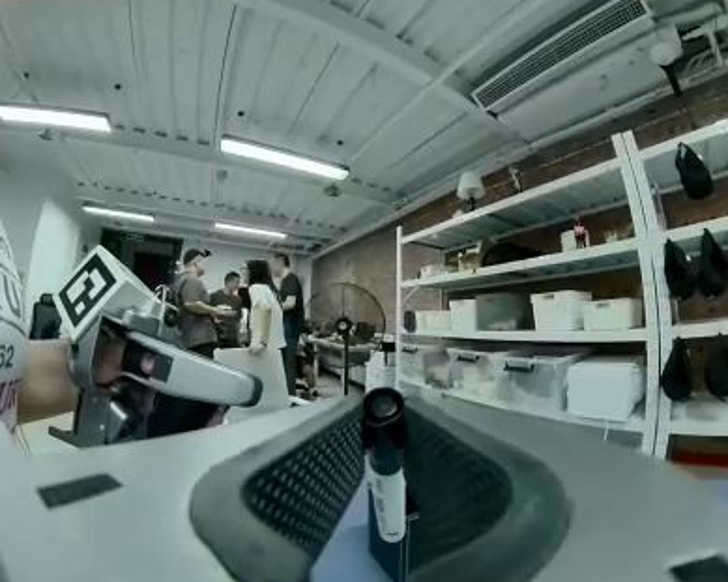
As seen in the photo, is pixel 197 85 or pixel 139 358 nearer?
pixel 139 358

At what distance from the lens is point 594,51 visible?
3.272 feet

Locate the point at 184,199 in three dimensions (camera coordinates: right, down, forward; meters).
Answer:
(-2.862, -1.362, 3.955)

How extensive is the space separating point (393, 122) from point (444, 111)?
1.527 ft

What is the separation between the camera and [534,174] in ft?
6.637

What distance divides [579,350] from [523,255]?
681mm

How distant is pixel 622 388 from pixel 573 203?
1.185 metres

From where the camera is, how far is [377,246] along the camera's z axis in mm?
4200

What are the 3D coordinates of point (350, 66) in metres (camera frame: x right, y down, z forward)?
(-0.124, -1.585, 1.642)

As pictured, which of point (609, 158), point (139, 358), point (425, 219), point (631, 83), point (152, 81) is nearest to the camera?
point (139, 358)

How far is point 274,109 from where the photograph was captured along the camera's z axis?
2.107 m

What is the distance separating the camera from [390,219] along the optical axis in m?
3.822

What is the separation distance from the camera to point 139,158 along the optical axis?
8.953 feet

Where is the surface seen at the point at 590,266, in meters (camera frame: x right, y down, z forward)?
(1.460, -0.119, 1.504)

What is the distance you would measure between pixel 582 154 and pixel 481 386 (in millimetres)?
1874

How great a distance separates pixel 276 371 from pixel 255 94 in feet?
6.931

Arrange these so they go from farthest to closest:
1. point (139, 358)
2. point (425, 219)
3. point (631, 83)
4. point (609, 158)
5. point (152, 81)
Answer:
point (425, 219) → point (152, 81) → point (609, 158) → point (631, 83) → point (139, 358)

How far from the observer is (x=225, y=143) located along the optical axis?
2.012 meters

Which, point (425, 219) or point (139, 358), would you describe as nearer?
point (139, 358)

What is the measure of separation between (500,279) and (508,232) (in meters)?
0.479

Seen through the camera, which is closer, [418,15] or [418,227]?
[418,15]

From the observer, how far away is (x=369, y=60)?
62.30 inches

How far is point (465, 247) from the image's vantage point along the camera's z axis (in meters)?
2.658
